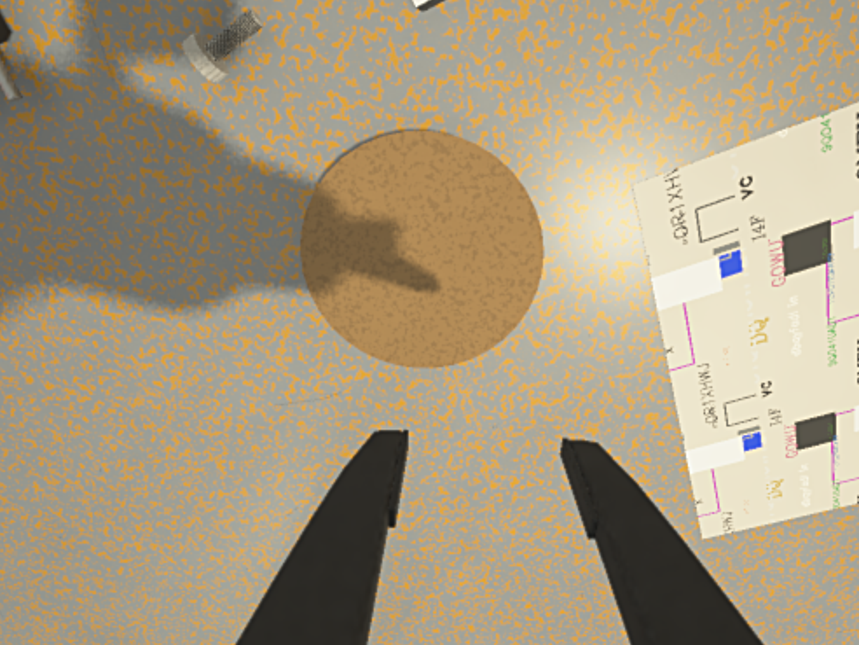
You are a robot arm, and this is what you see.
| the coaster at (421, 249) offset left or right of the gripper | 2.2 cm left |
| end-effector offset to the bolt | 8.9 cm left, 10.1 cm up, 7.5 cm forward |
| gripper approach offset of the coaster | 8.3 cm |
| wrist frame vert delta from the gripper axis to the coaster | 3.0 cm up |
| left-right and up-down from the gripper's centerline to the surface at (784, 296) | 13.6 cm right, 0.9 cm up |
